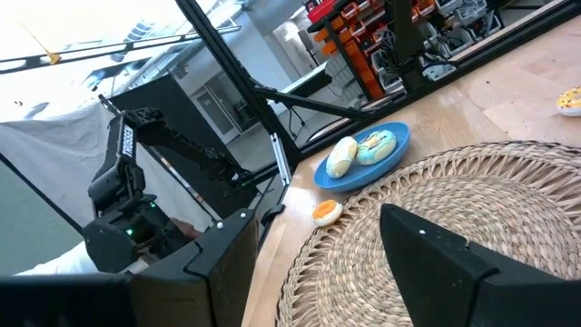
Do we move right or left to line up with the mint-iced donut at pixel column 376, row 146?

right

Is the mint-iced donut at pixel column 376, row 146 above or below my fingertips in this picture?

above

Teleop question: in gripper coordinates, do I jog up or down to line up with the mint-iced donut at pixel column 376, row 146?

down

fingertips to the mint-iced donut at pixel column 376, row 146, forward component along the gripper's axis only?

0.394 metres

